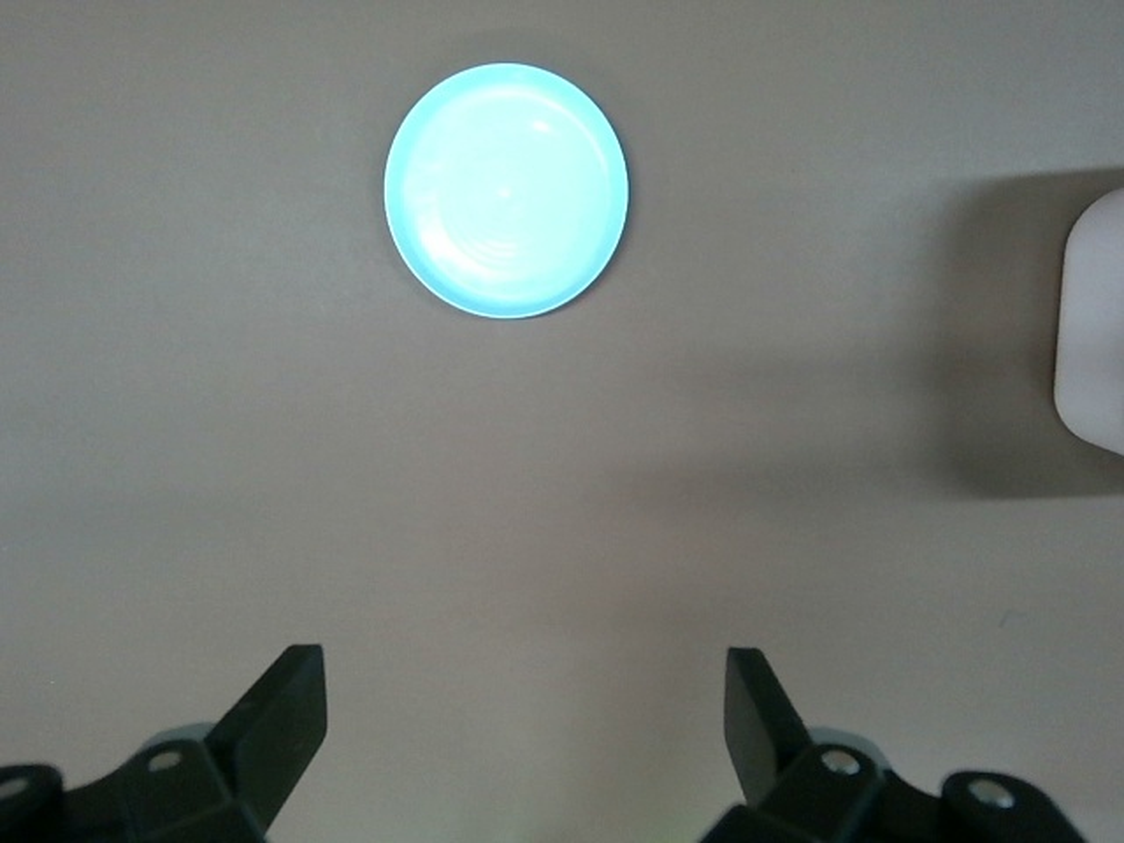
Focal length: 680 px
**Question:** Looking at the picture, what's the actual width of the blue plate (inches)? Round it. Digits only.
**Answer:** 7

**Question:** What's the camera depth reading for the blue plate (inches)? Round it. Digits only.
**Answer:** 21

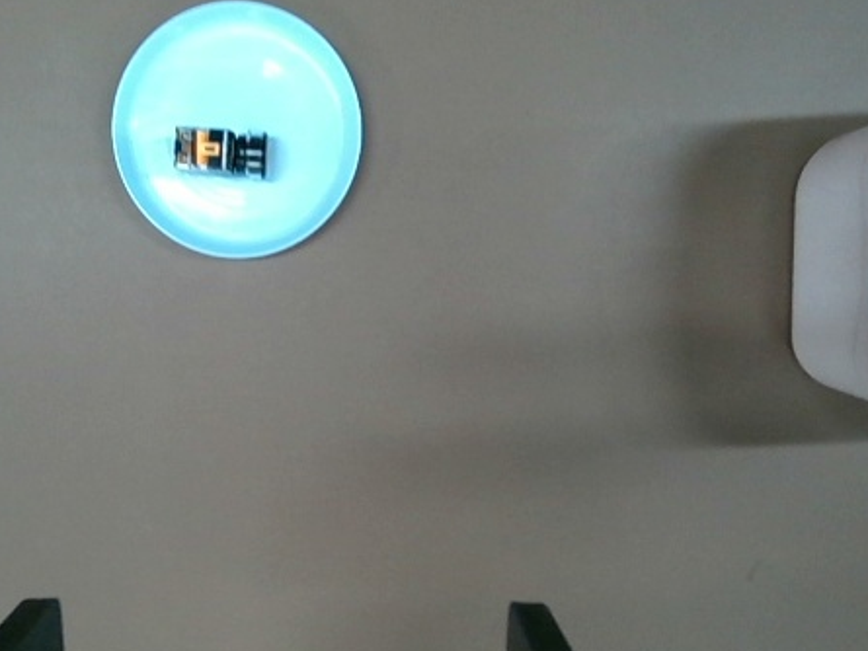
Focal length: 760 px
**Question:** Looking at the picture, what's the actual width of the light blue plate (inches)? Round it. Digits only.
**Answer:** 7

**Question:** What's the camera depth reading for the light blue plate (inches)? Round it. Digits only.
**Answer:** 22

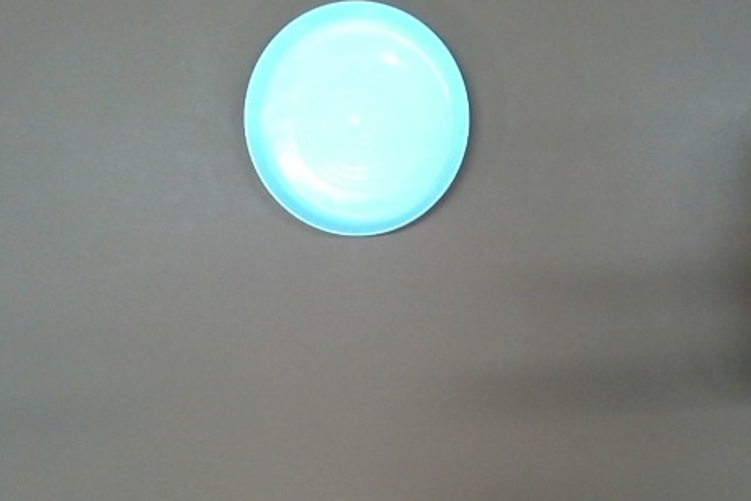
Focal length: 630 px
**Question:** What's the camera depth reading for the blue plate (inches)? Round it. Digits only.
**Answer:** 21

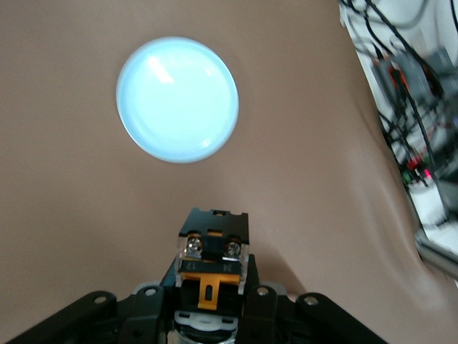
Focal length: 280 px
**Question:** What's the camera depth reading for the blue plate (inches)? Round it. Digits only.
**Answer:** 18

